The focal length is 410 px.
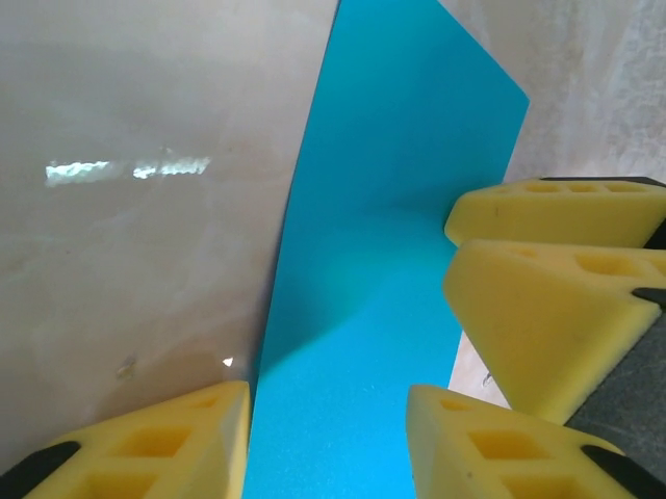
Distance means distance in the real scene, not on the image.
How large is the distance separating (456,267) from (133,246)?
7.2cm

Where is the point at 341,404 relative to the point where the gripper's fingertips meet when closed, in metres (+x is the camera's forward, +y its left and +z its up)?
(0.029, -0.004, -0.011)

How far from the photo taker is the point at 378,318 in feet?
0.41

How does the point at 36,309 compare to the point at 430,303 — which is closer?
the point at 36,309

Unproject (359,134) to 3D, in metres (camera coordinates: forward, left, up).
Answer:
(0.104, -0.008, 0.030)

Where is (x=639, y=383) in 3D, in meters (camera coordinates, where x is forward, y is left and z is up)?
(0.062, -0.048, -0.020)

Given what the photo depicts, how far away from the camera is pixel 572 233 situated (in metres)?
0.11

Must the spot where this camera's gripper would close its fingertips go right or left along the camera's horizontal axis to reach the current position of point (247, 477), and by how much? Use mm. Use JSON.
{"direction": "left", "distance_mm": 21}

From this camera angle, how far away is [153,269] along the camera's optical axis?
0.08m

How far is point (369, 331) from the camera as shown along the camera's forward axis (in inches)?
4.88

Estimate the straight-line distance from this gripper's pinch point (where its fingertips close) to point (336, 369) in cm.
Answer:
2.4

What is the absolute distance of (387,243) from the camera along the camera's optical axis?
120 millimetres

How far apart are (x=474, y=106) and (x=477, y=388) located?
0.12 m

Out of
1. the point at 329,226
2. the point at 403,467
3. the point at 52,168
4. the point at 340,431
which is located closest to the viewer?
the point at 52,168

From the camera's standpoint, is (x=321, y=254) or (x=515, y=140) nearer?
(x=321, y=254)

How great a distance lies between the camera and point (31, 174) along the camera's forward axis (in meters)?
0.06

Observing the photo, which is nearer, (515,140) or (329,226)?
(329,226)

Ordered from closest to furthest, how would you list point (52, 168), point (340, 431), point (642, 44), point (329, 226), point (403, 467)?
point (52, 168) → point (329, 226) → point (340, 431) → point (403, 467) → point (642, 44)

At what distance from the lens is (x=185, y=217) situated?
78mm

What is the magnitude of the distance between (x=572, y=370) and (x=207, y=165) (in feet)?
0.25

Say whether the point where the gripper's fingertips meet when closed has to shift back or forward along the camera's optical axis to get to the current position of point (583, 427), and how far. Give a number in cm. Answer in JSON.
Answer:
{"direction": "back", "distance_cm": 2.5}

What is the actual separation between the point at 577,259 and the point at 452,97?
0.226 ft

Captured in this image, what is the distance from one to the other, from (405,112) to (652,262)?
0.07 meters

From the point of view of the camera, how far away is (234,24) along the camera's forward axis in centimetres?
7.6

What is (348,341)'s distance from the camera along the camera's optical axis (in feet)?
0.39

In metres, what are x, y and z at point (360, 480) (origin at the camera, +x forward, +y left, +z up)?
(0.139, -0.012, -0.078)
